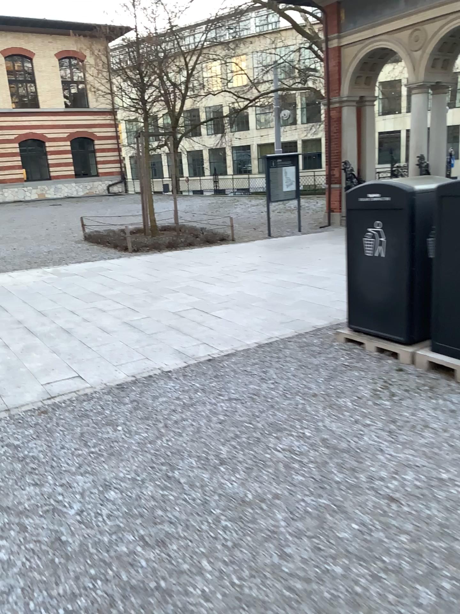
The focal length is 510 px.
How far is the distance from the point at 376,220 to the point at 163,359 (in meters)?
2.08

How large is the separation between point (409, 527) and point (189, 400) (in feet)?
5.67

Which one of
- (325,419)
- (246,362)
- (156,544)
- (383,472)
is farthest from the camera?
(246,362)

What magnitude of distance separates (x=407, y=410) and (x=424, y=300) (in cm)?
112

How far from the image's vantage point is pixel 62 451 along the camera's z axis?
293 cm

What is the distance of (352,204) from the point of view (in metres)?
4.15

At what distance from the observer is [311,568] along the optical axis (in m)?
1.99

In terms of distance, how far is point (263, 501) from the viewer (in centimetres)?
240

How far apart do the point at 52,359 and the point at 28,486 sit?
1930 mm

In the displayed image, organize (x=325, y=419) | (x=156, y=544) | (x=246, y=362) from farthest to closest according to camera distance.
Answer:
1. (x=246, y=362)
2. (x=325, y=419)
3. (x=156, y=544)

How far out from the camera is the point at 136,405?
3.50 m

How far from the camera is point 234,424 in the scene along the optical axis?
3145mm

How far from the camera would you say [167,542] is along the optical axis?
216 cm

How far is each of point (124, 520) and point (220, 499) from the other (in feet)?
1.49

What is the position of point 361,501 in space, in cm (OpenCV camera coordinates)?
(62, 94, 237)

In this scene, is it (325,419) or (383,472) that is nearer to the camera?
(383,472)

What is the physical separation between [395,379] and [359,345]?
76cm

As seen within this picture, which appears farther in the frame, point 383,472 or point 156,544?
point 383,472

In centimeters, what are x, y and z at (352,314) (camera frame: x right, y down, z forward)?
(109, 12, 449)

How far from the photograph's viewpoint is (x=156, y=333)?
498 centimetres

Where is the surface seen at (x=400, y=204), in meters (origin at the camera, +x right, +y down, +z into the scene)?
(1.28, -0.72, 3.80)

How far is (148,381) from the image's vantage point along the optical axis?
392 cm
